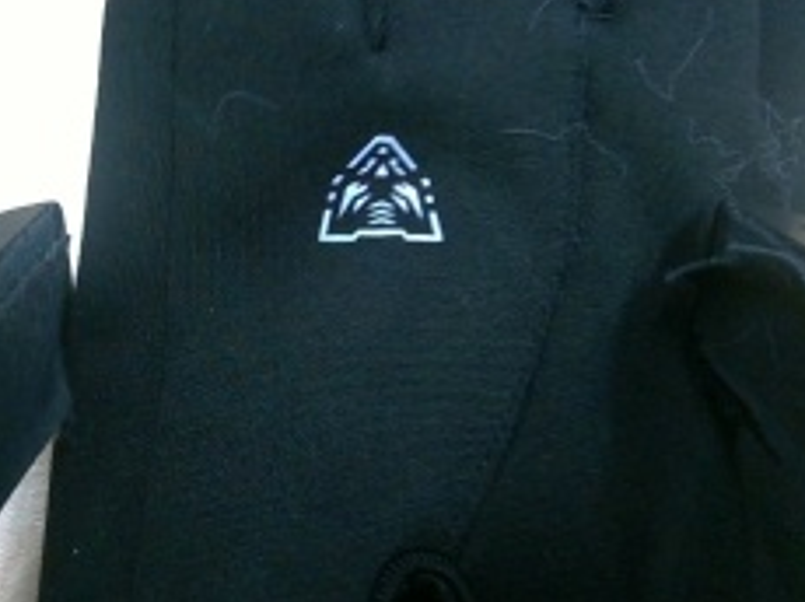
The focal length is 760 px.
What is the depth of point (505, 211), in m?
0.101
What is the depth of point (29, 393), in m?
0.083
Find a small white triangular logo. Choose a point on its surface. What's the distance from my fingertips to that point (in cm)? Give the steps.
Where the fingertips would meet: at (400, 272), depth ≈ 11.2 cm
Small white triangular logo: at (379, 194), depth ≈ 10.1 cm
Forward = object depth - fingertip depth = 10.1 - 11.2 = -1.1 cm
Right of the fingertips ≈ -0.4 cm
Down from the fingertips ≈ -1.1 cm
Total distance = √(forward² + right² + down²) = √((-1.1)² + (-0.4)² + (-1.1)²) = 1.6 cm
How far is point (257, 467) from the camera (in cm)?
9.0
